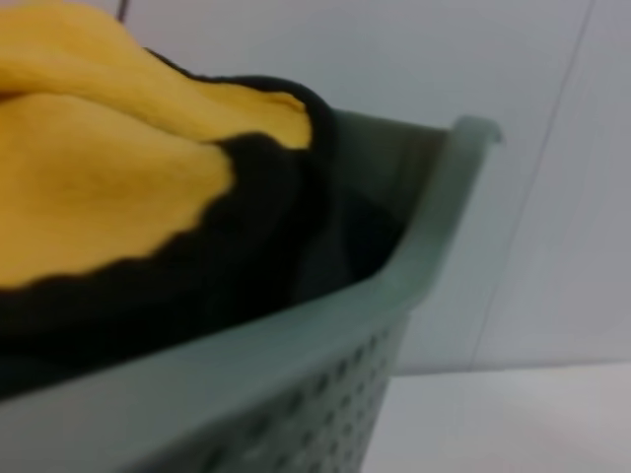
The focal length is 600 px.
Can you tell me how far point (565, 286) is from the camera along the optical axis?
60.6 centimetres

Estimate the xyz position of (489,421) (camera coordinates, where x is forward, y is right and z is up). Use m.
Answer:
(0.512, 0.152, -0.154)

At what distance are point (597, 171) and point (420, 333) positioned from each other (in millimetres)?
225

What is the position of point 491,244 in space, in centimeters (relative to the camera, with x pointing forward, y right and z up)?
(51.9, 15.7, -0.5)

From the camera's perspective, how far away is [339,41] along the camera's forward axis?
360 millimetres

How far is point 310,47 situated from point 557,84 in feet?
0.787

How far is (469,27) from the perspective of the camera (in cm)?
41.3

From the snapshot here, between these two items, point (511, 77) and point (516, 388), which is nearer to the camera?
point (511, 77)

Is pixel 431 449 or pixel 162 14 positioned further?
pixel 431 449

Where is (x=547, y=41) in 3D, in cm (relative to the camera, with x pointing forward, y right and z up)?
(46.1, 18.1, 15.0)

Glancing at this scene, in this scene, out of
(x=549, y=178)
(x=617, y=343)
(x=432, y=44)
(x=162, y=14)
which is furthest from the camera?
(x=617, y=343)

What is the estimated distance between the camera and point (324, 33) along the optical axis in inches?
13.88

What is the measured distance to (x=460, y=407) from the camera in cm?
52.2

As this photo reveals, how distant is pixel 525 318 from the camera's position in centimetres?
59.2

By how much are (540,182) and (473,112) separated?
0.116m

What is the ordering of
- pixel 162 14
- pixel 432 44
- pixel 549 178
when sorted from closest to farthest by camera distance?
pixel 162 14
pixel 432 44
pixel 549 178

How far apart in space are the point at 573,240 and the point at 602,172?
0.068 metres

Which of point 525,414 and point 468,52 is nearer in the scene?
point 468,52

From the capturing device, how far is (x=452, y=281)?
51.3 cm

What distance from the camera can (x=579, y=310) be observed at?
634mm

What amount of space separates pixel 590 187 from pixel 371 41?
30.0 cm

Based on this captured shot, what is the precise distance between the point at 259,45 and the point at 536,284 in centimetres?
37.9

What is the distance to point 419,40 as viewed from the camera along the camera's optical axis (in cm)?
39.4
